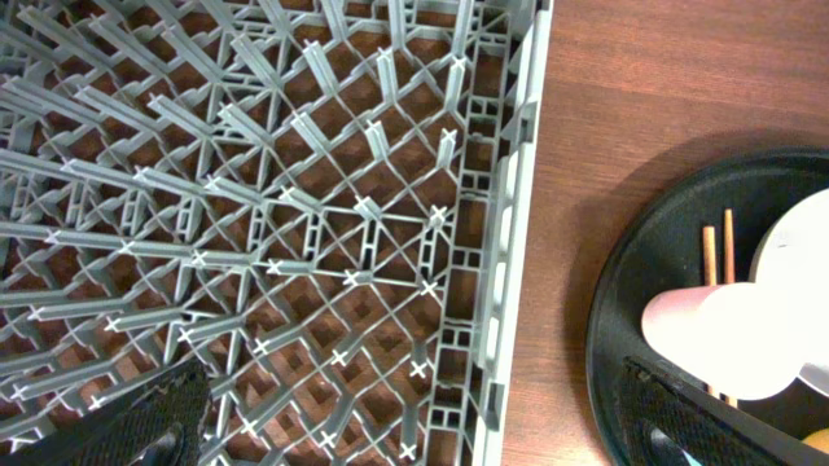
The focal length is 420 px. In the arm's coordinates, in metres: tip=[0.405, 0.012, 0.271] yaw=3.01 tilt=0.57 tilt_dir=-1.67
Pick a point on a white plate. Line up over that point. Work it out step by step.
White plate: pixel (790, 266)
Where the gripper would land: (420, 308)
Error right in the image: about 0.325 m
Error up in the image: about 0.039 m
Image right, in the arm's axes = (cos(yaw), sin(yaw)) = (cos(3.01), sin(3.01)) = (-0.991, 0.131)
Image up, in the arm's axes = (-sin(yaw), cos(yaw)) = (-0.131, -0.991)
Move = error right * image right + error up * image up = 0.325 * (-0.991, 0.131) + 0.039 * (-0.131, -0.991) = (-0.327, 0.004) m
New position = tip + move = (0.405, 0.012) + (-0.327, 0.004) = (0.078, 0.016) m
Distance to move = sqrt((-0.327)^2 + 0.004^2) = 0.327 m
Already lined up (within 0.02 m)? 0.327 >= 0.02, so no
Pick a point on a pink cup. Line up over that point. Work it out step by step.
Pink cup: pixel (727, 329)
Where the gripper would land: (420, 308)
Error right in the image: about 0.207 m
Error up in the image: about -0.008 m
Image right, in the arm's axes = (cos(yaw), sin(yaw)) = (cos(3.01), sin(3.01)) = (-0.991, 0.131)
Image up, in the arm's axes = (-sin(yaw), cos(yaw)) = (-0.131, -0.991)
Move = error right * image right + error up * image up = 0.207 * (-0.991, 0.131) + (-0.008) * (-0.131, -0.991) = (-0.204, 0.035) m
New position = tip + move = (0.405, 0.012) + (-0.204, 0.035) = (0.201, 0.047) m
Distance to move = sqrt((-0.204)^2 + 0.035^2) = 0.207 m
Already lined up (within 0.02 m)? 0.207 >= 0.02, so no
